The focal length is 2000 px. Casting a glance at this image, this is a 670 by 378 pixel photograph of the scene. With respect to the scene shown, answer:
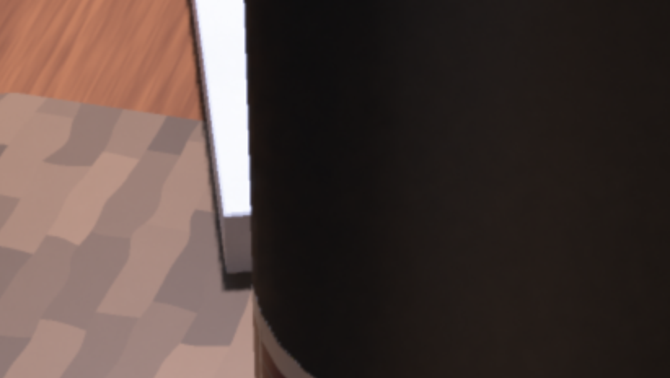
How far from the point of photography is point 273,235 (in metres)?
0.292

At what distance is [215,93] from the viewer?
601mm

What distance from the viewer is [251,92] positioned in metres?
0.287

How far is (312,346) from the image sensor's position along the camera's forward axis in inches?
11.53

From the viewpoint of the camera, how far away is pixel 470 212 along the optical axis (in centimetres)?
26.1

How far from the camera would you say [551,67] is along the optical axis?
0.246m

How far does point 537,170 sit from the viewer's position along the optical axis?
255mm
